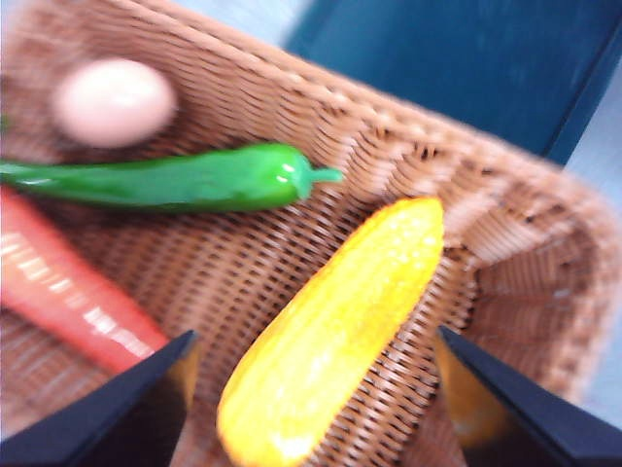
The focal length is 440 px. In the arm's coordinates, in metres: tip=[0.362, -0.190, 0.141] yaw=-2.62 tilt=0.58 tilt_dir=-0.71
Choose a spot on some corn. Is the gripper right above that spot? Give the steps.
Corn: pixel (334, 331)
Going straight down, the gripper lands at: (354, 331)
Error right in the image ≈ -0.008 m
Error up in the image ≈ 0.000 m
Image right, in the arm's axes = (cos(yaw), sin(yaw)) = (cos(-2.62), sin(-2.62)) = (-0.867, -0.498)
Image up, in the arm's axes = (-sin(yaw), cos(yaw)) = (0.498, -0.867)
Move = error right * image right + error up * image up = -0.008 * (-0.867, -0.498) + 0.000 * (0.498, -0.867) = (0.007, 0.004) m
Goal = tip + move = (0.362, -0.190) + (0.007, 0.004) = (0.369, -0.186) m
Length of the move = sqrt(0.007^2 + 0.004^2) = 0.008 m
Lined up (within 0.02 m)? 0.008 < 0.02, so yes
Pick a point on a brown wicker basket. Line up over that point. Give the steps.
Brown wicker basket: pixel (505, 224)
Going straight down, the gripper lands at: (354, 331)
Error right in the image ≈ 0.065 m
Error up in the image ≈ 0.045 m
Image right, in the arm's axes = (cos(yaw), sin(yaw)) = (cos(-2.62), sin(-2.62)) = (-0.867, -0.498)
Image up, in the arm's axes = (-sin(yaw), cos(yaw)) = (0.498, -0.867)
Move = error right * image right + error up * image up = 0.065 * (-0.867, -0.498) + 0.045 * (0.498, -0.867) = (-0.034, -0.071) m
Goal = tip + move = (0.362, -0.190) + (-0.034, -0.071) = (0.328, -0.261) m
Length of the move = sqrt((-0.034)^2 + (-0.071)^2) = 0.079 m
Lined up to begin with (within 0.02 m)? 0.079 >= 0.02, so no
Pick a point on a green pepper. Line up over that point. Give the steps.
Green pepper: pixel (184, 180)
Going straight down, the gripper lands at: (354, 331)
Error right in the image ≈ -0.084 m
Error up in the image ≈ 0.074 m
Image right, in the arm's axes = (cos(yaw), sin(yaw)) = (cos(-2.62), sin(-2.62)) = (-0.867, -0.498)
Image up, in the arm's axes = (-sin(yaw), cos(yaw)) = (0.498, -0.867)
Move = error right * image right + error up * image up = -0.084 * (-0.867, -0.498) + 0.074 * (0.498, -0.867) = (0.110, -0.022) m
Goal = tip + move = (0.362, -0.190) + (0.110, -0.022) = (0.472, -0.212) m
Length of the move = sqrt(0.110^2 + (-0.022)^2) = 0.112 m
Lined up to begin with (within 0.02 m)? 0.112 >= 0.02, so no
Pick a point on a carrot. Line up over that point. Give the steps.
Carrot: pixel (69, 293)
Going straight down, the gripper lands at: (354, 331)
Error right in the image ≈ -0.133 m
Error up in the image ≈ 0.019 m
Image right, in the arm's axes = (cos(yaw), sin(yaw)) = (cos(-2.62), sin(-2.62)) = (-0.867, -0.498)
Image up, in the arm's axes = (-sin(yaw), cos(yaw)) = (0.498, -0.867)
Move = error right * image right + error up * image up = -0.133 * (-0.867, -0.498) + 0.019 * (0.498, -0.867) = (0.125, 0.050) m
Goal = tip + move = (0.362, -0.190) + (0.125, 0.050) = (0.487, -0.140) m
Length of the move = sqrt(0.125^2 + 0.050^2) = 0.135 m
Lined up to begin with (within 0.02 m)? 0.135 >= 0.02, so no
